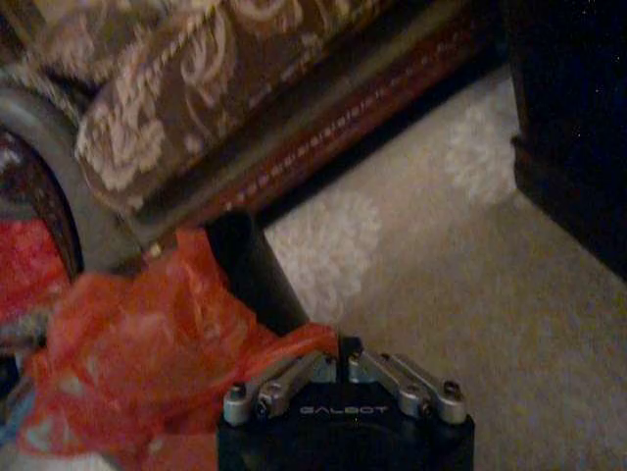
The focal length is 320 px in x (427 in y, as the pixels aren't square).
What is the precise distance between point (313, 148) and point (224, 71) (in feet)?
0.843

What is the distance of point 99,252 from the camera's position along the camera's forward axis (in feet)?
2.930

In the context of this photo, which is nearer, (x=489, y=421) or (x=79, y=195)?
(x=489, y=421)

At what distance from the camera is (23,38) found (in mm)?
1935

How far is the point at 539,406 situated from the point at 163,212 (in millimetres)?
871

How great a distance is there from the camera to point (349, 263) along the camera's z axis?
0.658 metres

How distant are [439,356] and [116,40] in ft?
2.950

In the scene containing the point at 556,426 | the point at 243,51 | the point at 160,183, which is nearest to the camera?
the point at 556,426

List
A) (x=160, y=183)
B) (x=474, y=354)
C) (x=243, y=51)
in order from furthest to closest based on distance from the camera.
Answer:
(x=160, y=183)
(x=243, y=51)
(x=474, y=354)

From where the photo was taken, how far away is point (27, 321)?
1.003 metres

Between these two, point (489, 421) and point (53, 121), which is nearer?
point (489, 421)

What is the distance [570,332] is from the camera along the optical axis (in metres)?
0.361

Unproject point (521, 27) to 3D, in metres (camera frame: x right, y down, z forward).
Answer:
(0.261, -0.203, 0.400)

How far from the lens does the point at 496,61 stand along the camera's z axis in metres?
0.855

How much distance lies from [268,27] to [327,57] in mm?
160

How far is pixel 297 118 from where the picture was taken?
808 mm

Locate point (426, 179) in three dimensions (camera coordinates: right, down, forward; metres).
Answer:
(0.243, -0.103, 0.696)

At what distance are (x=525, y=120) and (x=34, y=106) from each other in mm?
1044

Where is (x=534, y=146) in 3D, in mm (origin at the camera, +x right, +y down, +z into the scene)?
(322, -105, 465)

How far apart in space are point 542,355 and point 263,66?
615mm

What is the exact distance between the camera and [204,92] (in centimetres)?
69.2

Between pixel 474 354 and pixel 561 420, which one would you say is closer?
pixel 561 420

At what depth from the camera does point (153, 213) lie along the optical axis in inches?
34.38
